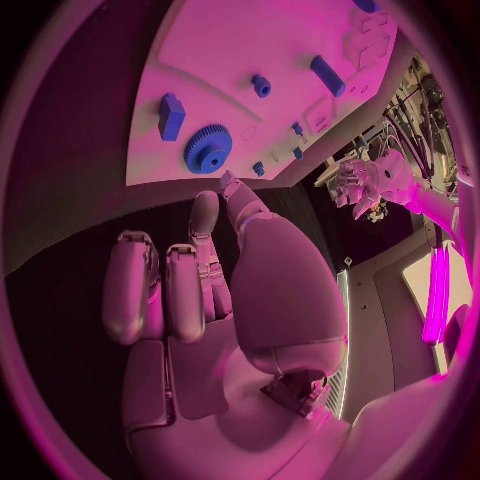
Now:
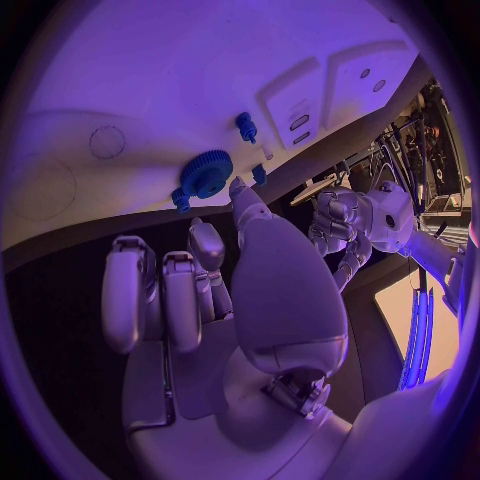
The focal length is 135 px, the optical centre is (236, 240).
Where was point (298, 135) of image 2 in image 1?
[320, 127]
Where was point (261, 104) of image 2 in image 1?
[303, 117]
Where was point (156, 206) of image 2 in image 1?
[242, 174]
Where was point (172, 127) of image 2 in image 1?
[271, 129]
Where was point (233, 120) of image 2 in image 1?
[291, 125]
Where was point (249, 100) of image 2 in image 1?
[299, 116]
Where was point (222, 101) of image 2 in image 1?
[290, 118]
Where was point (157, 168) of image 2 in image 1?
[256, 148]
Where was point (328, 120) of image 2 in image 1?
[337, 114]
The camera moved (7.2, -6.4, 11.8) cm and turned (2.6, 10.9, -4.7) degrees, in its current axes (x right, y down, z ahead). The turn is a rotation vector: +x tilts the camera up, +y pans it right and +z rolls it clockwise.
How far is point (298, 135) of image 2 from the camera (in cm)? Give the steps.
In image 1: (320, 127)
Lens distortion: too large to triangulate
Depth by eye ≈ 13.7 cm
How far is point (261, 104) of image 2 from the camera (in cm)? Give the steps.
In image 1: (303, 117)
Lens distortion: too large to triangulate
Depth by eye ≈ 8.6 cm
